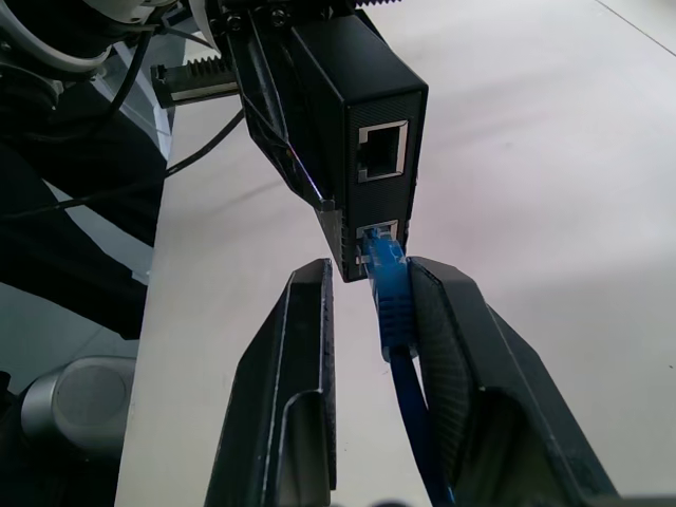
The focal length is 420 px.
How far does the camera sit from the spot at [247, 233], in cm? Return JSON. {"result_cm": 27.5}
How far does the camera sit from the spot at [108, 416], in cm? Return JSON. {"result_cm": 35.6}
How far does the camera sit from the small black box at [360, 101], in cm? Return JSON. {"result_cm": 8.5}
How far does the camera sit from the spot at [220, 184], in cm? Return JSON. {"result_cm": 31.0}
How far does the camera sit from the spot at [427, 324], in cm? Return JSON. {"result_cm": 8.0}
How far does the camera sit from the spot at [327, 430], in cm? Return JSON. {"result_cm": 6.2}
